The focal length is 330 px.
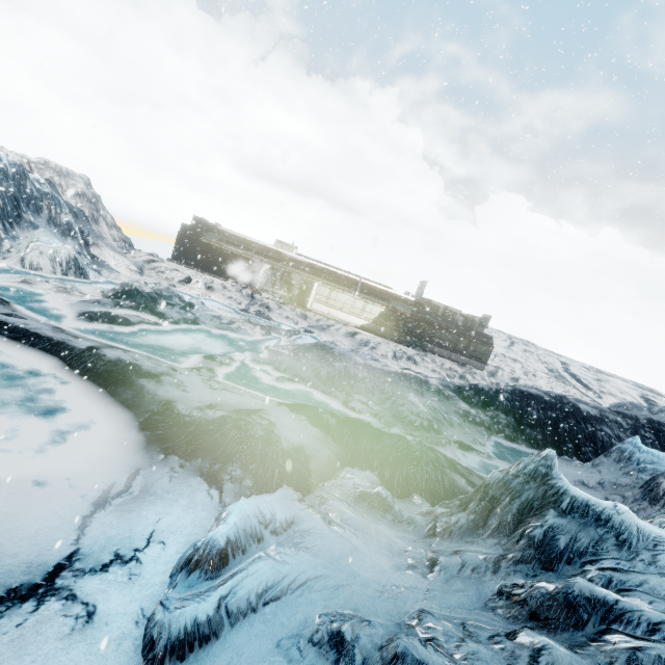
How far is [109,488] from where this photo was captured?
243 inches

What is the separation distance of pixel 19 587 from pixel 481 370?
34.0 meters

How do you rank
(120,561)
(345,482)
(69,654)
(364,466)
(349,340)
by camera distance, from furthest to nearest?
(349,340), (364,466), (345,482), (120,561), (69,654)

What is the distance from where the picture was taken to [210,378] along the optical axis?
466 inches

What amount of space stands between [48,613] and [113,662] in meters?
1.00

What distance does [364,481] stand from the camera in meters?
8.03

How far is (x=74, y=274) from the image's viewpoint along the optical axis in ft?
60.3

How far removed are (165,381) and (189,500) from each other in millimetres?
4705

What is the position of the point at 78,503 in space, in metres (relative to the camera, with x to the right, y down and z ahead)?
(-4.34, 2.92, 5.68)

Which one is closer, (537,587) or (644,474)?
(537,587)

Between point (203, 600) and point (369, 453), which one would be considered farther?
point (369, 453)

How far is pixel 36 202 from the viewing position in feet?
69.4

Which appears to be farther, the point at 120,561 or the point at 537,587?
the point at 120,561

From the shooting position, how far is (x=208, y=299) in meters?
26.0

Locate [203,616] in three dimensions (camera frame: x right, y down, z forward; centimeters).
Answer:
(-162, 355, 416)

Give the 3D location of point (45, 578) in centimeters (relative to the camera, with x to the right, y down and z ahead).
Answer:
(-375, 321, 434)

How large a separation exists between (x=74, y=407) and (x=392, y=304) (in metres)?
27.8

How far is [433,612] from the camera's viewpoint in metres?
4.27

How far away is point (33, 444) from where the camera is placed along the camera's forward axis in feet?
22.2

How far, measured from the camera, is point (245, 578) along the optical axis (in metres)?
4.71

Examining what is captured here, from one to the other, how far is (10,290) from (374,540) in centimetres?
1736

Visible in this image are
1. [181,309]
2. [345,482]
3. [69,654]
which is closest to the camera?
[69,654]

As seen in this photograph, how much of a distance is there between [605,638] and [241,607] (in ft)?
13.6
